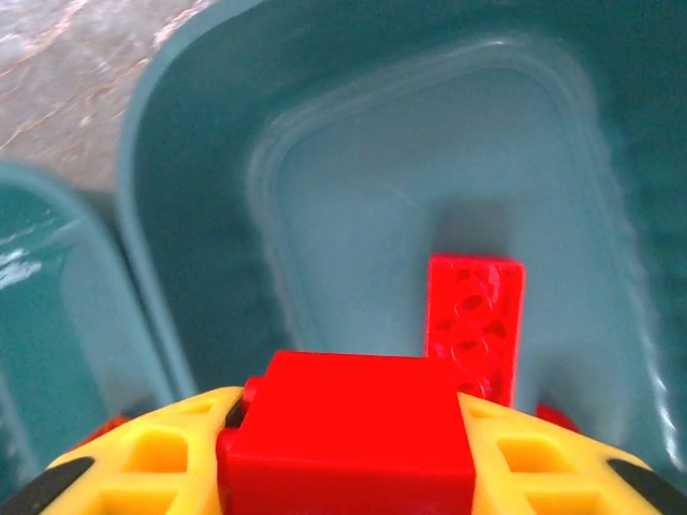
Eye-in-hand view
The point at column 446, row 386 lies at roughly 7.4 cm from the camera.
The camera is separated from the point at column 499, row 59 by 15.2 cm.
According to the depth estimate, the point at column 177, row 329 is 12.7 cm from the camera.
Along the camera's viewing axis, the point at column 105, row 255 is 12.2 cm out.
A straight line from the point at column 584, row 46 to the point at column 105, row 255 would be 16.4 cm long.
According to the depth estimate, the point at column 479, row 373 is 14.8 cm from the camera.
